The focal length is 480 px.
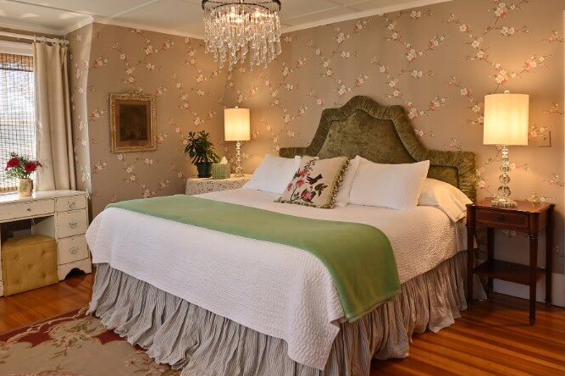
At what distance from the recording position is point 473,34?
375cm

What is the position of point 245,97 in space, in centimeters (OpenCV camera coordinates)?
(-42, -102, 547)

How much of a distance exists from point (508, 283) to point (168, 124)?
359 cm

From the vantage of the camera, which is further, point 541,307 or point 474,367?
point 541,307

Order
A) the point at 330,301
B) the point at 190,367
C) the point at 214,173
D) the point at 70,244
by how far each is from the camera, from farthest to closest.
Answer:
the point at 214,173 → the point at 70,244 → the point at 190,367 → the point at 330,301

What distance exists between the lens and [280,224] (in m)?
2.76

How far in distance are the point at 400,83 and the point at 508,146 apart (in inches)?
41.0

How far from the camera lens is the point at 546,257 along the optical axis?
3.44 m

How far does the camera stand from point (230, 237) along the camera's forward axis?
258cm

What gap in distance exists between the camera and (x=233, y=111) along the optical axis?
523 centimetres

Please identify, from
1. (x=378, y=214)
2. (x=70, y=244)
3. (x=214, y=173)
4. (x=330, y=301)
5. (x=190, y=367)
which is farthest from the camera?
(x=214, y=173)

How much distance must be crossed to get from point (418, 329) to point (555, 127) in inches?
69.1

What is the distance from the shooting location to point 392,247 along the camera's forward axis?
8.77ft

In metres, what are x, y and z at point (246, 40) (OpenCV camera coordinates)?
(-0.25, -1.00, 3.26)

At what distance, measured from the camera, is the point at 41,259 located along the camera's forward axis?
13.6 ft

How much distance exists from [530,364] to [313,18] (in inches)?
133

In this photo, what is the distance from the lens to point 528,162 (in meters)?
3.59

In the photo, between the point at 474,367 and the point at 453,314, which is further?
the point at 453,314

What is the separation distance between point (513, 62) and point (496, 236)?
1.32m

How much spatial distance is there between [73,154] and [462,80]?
3655 mm

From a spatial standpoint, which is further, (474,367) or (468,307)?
(468,307)

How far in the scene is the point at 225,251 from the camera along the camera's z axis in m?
2.51

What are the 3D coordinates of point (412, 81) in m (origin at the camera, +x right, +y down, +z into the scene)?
(1.10, -0.90, 4.09)
